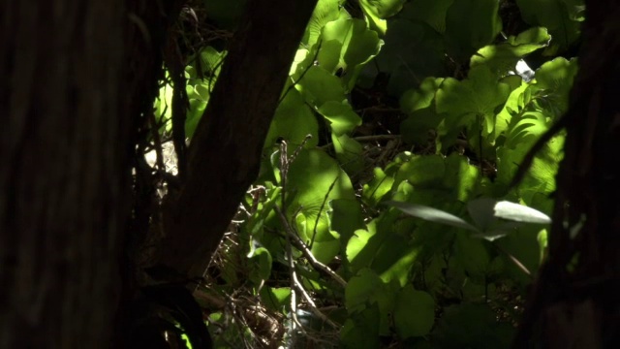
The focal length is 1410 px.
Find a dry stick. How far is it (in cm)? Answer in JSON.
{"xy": [288, 238], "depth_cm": 193.0}
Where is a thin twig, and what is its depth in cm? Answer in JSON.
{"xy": [307, 251], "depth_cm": 193.7}
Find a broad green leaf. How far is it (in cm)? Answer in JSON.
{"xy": [316, 194], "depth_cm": 199.4}
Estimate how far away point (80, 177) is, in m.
1.248
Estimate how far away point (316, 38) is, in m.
2.112
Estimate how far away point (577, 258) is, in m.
1.273
